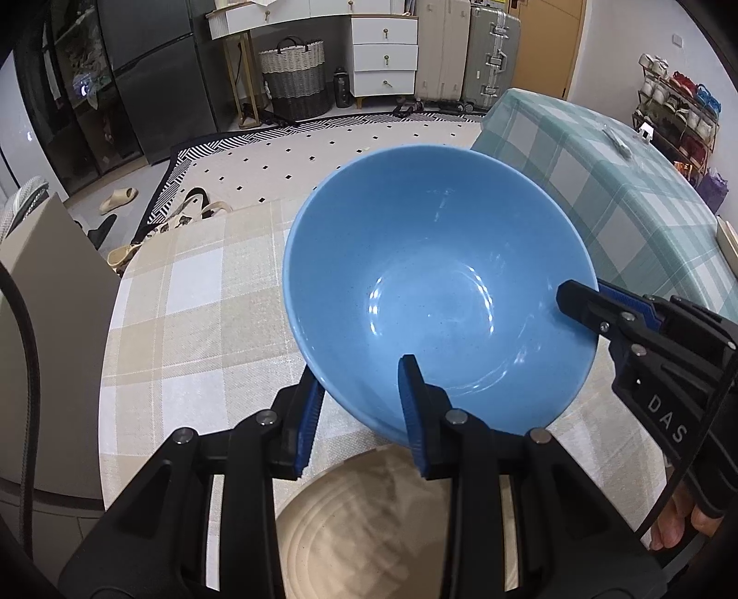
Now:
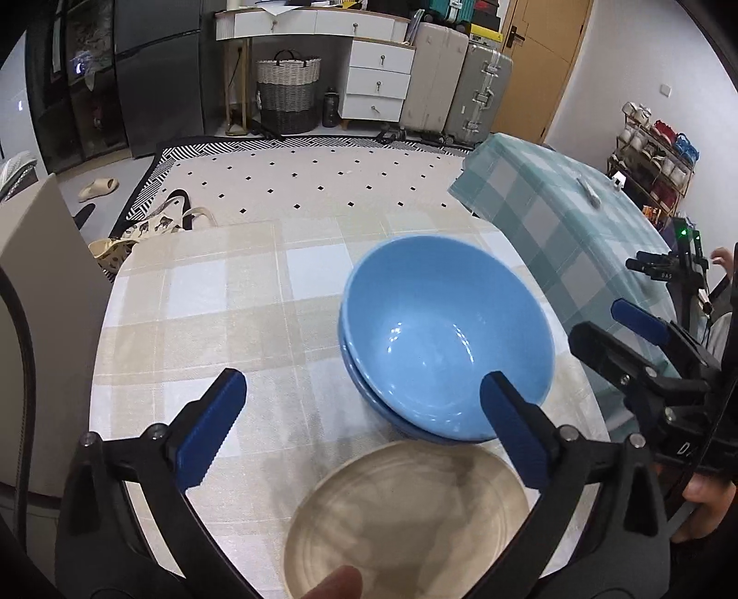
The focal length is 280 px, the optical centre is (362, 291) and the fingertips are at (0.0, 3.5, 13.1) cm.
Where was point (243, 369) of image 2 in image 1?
[238, 360]
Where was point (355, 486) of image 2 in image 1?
[341, 497]
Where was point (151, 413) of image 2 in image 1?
[150, 411]
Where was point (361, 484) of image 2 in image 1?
[348, 494]
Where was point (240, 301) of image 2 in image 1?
[237, 289]
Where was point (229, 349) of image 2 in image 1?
[225, 340]
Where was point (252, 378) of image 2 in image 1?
[247, 369]
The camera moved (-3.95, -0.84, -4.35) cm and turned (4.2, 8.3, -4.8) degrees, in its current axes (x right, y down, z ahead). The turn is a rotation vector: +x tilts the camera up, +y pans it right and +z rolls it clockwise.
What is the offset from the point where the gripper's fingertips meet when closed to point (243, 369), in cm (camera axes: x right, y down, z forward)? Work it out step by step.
Same point in image 1: (238, 360)
Lens distortion: small
With the camera's turn undone = (238, 360) rotated by (-4.2, -8.3, 4.8) degrees = (175, 375)
Disparity in x = 175 - 243 = -68 px
Pixels from centre = 175 - 362 = -187 px
Depth = (focal length · move right - pixels from centre · move ahead) / disparity = (280 · (-3.95) - (-187) · (-4.35)) / (-68) = (-1106 - 813.45) / (-68) = -1919.45 / (-68) = 28.2 cm
Right of the camera ≈ -13.2 cm
Down from the camera ≈ 8.6 cm
From the fingertips = (right, down, depth) - fingertips = (-13.2, 8.6, 28.2) - (0.0, 3.5, 13.1) = (-13.2, 5.1, 15.1) cm
Would the fingertips close on that exact spot? no
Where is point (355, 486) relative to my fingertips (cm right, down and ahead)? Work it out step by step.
Same point in image 1: (341, 497)
Lens distortion: noticeable, but triangulation still works here
With the camera's turn undone = (341, 497) rotated by (-4.2, -8.3, 4.8) degrees = (277, 532)
Disparity in x = 277 - 355 = -78 px
Pixels from centre = 277 - 362 = -85 px
Depth = (focal length · move right - pixels from centre · move ahead) / disparity = (280 · (-3.95) - (-85) · (-4.35)) / (-78) = (-1106 - 369.75) / (-78) = -1475.75 / (-78) = 18.9 cm
Right of the camera ≈ -0.6 cm
Down from the camera ≈ 16.0 cm
From the fingertips = (right, down, depth) - fingertips = (-0.6, 16.0, 18.9) - (0.0, 3.5, 13.1) = (-0.6, 12.5, 5.8) cm
Would the fingertips close on that exact spot? no
